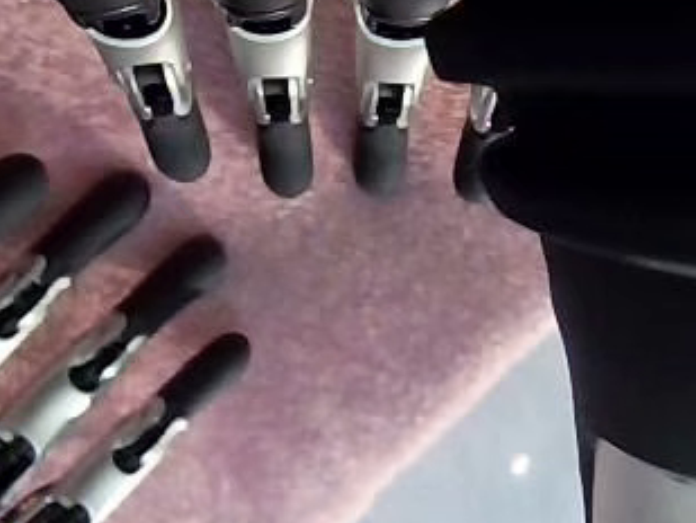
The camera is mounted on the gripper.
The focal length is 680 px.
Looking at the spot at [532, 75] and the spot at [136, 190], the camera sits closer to the spot at [532, 75].
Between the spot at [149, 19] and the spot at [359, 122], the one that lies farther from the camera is the spot at [359, 122].
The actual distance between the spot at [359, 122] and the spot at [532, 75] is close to 11.2 cm.
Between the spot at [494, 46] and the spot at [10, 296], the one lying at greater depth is the spot at [10, 296].
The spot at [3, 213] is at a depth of 16.7 cm.
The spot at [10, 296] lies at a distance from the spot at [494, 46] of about 14.3 cm.
